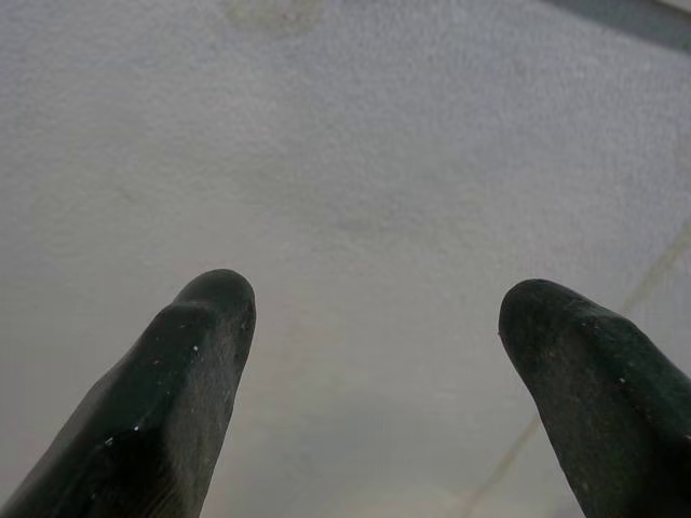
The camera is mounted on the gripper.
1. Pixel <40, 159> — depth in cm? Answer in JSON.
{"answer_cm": 19.5}
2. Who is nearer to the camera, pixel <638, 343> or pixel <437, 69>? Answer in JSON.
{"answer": "pixel <638, 343>"}
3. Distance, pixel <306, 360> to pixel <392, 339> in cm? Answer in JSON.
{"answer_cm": 5.3}
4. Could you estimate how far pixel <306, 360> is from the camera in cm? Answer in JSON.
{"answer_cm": 25.9}
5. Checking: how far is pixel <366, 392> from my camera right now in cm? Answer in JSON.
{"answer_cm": 27.3}
